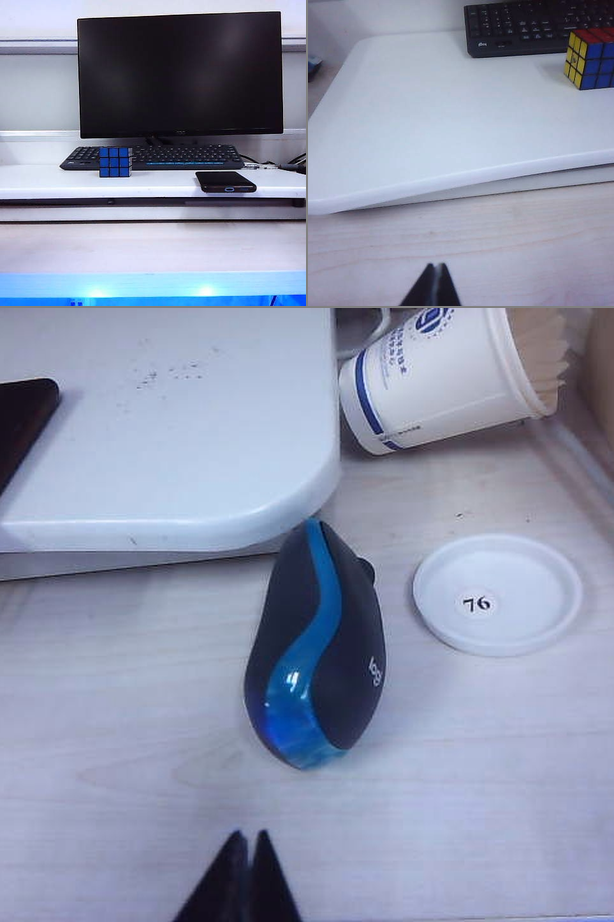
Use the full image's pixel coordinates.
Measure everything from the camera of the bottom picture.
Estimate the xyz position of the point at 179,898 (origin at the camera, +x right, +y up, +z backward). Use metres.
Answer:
(-0.042, -0.093, -0.192)

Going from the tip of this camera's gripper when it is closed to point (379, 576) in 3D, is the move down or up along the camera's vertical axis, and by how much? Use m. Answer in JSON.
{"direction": "up", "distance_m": 0.055}

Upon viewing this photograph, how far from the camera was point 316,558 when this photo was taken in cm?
20.9

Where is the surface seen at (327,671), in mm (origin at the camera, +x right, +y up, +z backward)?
(7, -18, -186)

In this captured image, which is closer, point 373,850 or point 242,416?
point 373,850

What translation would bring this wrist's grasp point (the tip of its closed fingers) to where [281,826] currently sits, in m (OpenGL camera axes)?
(0.000, -0.037, -0.107)

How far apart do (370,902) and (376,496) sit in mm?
198

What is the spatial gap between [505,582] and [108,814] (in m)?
0.186

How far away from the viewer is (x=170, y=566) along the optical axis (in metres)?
0.299

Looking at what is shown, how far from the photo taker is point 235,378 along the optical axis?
30.5 cm

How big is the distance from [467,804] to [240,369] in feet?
0.795

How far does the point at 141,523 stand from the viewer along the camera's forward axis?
238 millimetres

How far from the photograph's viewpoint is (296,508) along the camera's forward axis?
0.782 feet

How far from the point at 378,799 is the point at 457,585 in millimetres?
104

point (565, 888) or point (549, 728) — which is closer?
point (565, 888)

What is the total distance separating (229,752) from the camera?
224mm

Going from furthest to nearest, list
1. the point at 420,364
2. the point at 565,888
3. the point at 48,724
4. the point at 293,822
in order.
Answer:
the point at 420,364 > the point at 48,724 > the point at 293,822 > the point at 565,888

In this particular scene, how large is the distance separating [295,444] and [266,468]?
0.065ft

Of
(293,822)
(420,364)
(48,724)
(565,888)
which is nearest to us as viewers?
(565,888)

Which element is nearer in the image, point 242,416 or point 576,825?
point 576,825

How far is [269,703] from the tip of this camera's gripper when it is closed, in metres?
0.088

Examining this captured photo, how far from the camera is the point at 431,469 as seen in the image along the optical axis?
0.315m

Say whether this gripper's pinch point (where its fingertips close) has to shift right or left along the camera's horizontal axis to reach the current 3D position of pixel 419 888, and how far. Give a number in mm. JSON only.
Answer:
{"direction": "right", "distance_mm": 44}

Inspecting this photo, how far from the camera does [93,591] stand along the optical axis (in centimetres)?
29.5

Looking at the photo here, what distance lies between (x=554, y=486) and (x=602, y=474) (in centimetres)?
2.2

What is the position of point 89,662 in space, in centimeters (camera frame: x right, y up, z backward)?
(-9.9, -2.1, -26.5)

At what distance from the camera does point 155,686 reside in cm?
25.0
